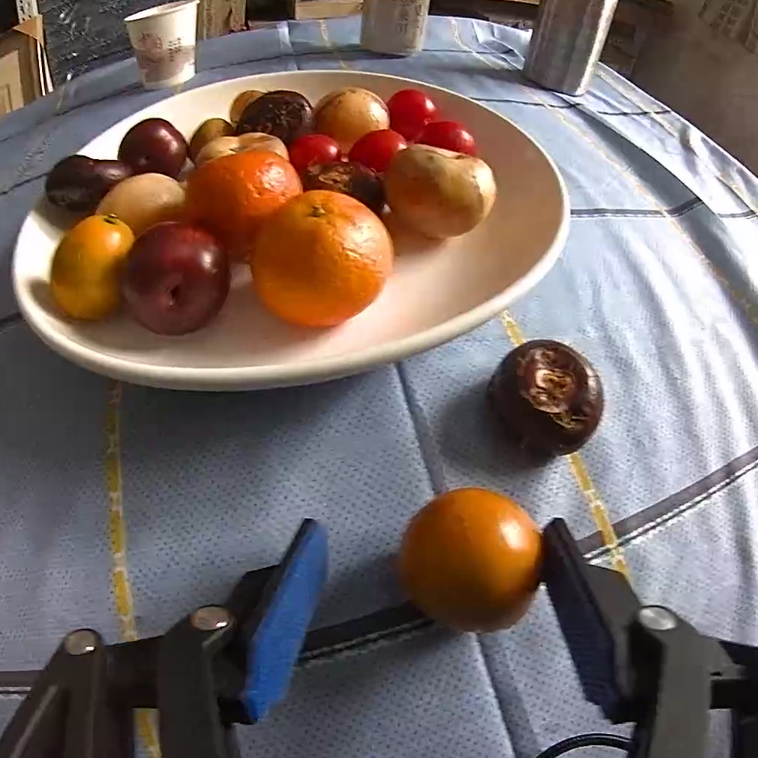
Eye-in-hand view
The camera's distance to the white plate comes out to 176mm.
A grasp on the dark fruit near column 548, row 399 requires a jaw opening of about 39mm.
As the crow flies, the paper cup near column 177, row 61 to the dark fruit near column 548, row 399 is 443mm.
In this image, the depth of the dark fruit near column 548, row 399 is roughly 143mm.
